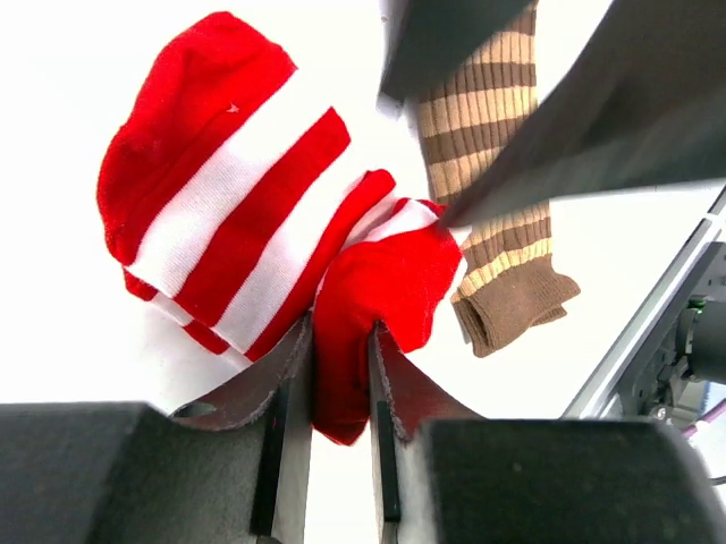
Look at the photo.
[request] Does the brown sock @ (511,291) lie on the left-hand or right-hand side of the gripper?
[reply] Right!
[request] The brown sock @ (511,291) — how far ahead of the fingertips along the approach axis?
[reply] Looks like 0.04 m.
